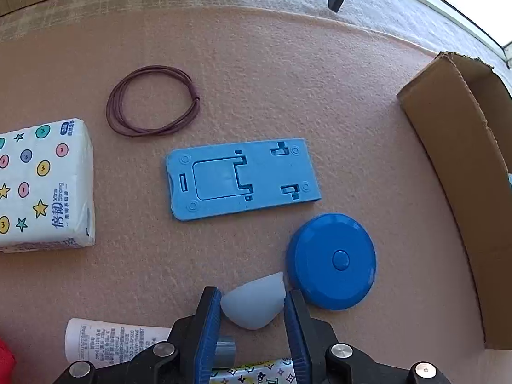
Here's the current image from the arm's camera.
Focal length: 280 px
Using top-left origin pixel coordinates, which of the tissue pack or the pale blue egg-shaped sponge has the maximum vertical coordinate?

the pale blue egg-shaped sponge

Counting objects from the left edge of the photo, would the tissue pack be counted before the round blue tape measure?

yes

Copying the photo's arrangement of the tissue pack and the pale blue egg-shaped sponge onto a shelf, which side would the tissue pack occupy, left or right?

left

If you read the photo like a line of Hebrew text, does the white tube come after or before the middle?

after

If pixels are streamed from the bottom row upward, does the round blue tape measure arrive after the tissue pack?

no

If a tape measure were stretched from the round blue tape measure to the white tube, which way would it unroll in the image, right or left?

left

